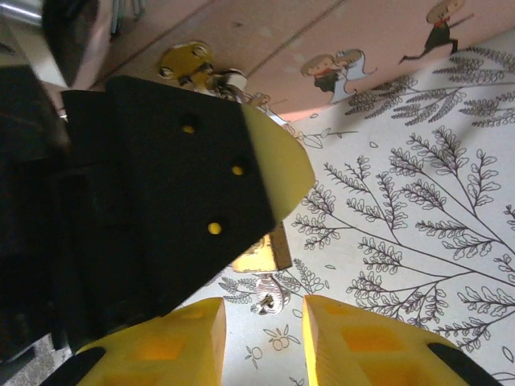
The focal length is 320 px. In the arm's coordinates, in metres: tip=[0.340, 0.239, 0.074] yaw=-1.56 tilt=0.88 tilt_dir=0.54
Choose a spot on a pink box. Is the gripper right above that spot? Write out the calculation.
Pink box: pixel (265, 33)
Where the gripper would land: (332, 302)
Offset right in the image ≈ 0.009 m (measured in the arm's xy plane; from this camera angle, the point appears left of the landing spot)
Offset up in the image ≈ 0.090 m
Image right, in the arm's axes = (cos(yaw), sin(yaw)) = (cos(-1.56), sin(-1.56)) = (0.011, -1.000)
Image up, in the arm's axes = (-sin(yaw), cos(yaw)) = (1.000, 0.011)
Move = offset right · image right + offset up · image up = 0.009 · (0.011, -1.000) + 0.090 · (1.000, 0.011) = (0.090, -0.008) m
New position = tip + move = (0.340, 0.239) + (0.090, -0.008) = (0.430, 0.231) m
Length of the move = √(0.090² + (-0.008)²) = 0.090 m
Lined up (within 0.02 m)? 0.090 ≥ 0.02, so no
